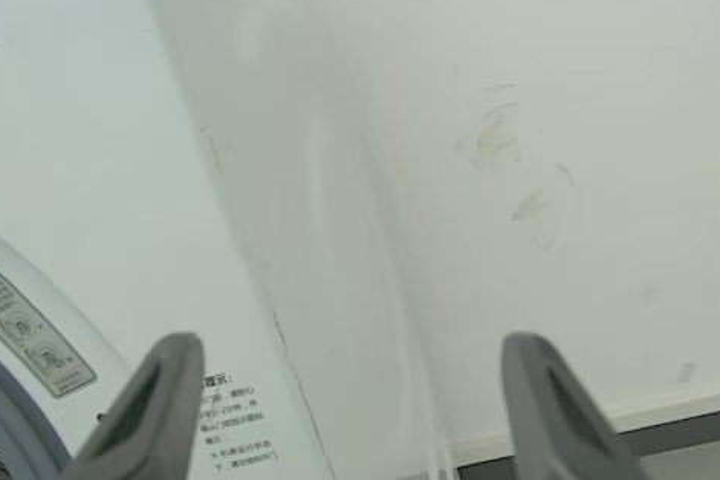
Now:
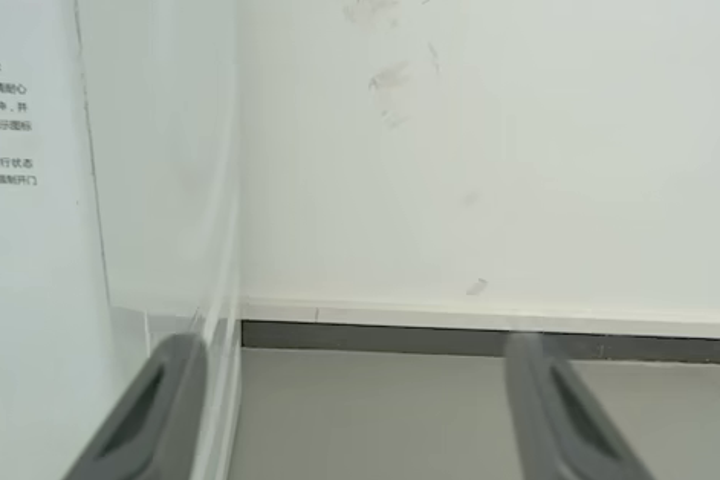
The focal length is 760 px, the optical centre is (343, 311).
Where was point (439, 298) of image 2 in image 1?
[646, 395]
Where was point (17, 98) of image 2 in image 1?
[248, 398]
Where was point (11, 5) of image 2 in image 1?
[229, 330]
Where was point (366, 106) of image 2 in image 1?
[515, 238]
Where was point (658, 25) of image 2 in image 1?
out of view
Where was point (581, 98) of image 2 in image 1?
out of view
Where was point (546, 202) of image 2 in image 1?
out of view
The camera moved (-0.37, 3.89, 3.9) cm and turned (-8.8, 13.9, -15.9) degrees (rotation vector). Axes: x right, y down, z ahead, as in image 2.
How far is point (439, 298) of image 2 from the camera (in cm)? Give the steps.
In image 1: (646, 395)
Lens distortion: small
With the camera's turn undone = (646, 395) rotated by (8.8, -13.9, 15.9) degrees = (431, 327)
Shift in y = 327 − 298 = 29 px
Pixels from centre = 327 − 311 = 16 px
Depth = (focal length × move down − pixels from centre × move ahead) / shift = (760 × 3.89 − 16 × 3.9) / 29 = (2956.4 − 62.4) / 29 = 2894 / 29 = 99.8 cm
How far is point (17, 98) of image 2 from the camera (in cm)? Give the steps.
In image 1: (248, 398)
Lens distortion: small
With the camera's turn undone = (248, 398) rotated by (8.8, -13.9, 15.9) degrees = (48, 226)
Shift in y = 226 − 98 = 128 px
Pixels from centre = 226 − 311 = -85 px
Depth = (focal length × move down − pixels from centre × move ahead) / shift = (760 × 3.89 − (-85) × 3.9) / 128 = (2956.4 − (-331.5)) / 128 = 3287.9 / 128 = 25.7 cm
